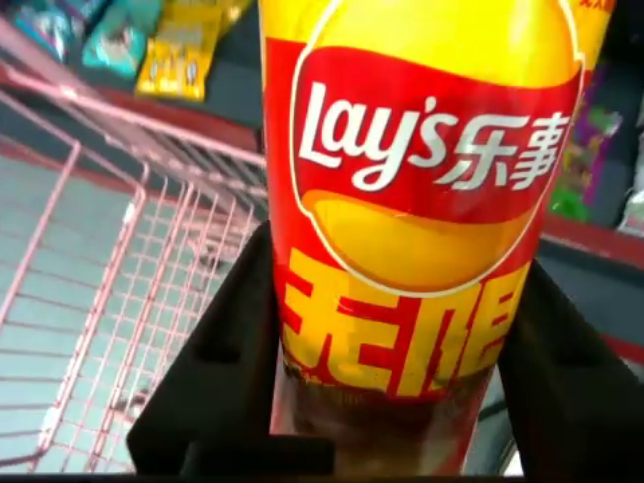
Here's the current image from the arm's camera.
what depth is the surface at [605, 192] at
roughly 550 mm
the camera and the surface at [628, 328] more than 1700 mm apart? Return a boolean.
false
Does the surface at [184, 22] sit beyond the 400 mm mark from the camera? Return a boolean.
true
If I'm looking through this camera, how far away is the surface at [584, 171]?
roughly 557 mm
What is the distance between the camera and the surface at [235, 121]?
roughly 658 mm
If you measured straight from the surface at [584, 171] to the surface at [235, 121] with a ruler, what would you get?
roughly 495 mm
